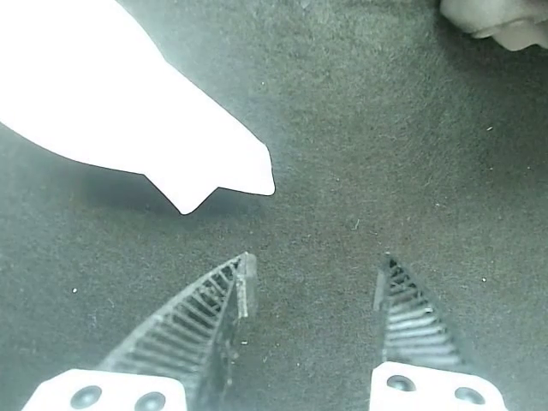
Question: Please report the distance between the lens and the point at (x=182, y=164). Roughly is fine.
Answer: I'd say 143 millimetres.

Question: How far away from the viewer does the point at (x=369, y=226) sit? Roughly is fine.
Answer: The camera is 166 millimetres from the point at (x=369, y=226).

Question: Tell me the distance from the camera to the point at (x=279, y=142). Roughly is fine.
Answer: Close to 159 millimetres.

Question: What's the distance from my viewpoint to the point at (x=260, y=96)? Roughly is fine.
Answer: Approximately 156 millimetres.

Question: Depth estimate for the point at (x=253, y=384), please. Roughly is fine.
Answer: Roughly 172 millimetres.

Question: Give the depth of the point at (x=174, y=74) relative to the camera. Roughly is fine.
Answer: Somewhere near 147 millimetres.

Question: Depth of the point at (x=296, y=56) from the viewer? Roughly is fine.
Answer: It's roughly 154 millimetres from the lens.

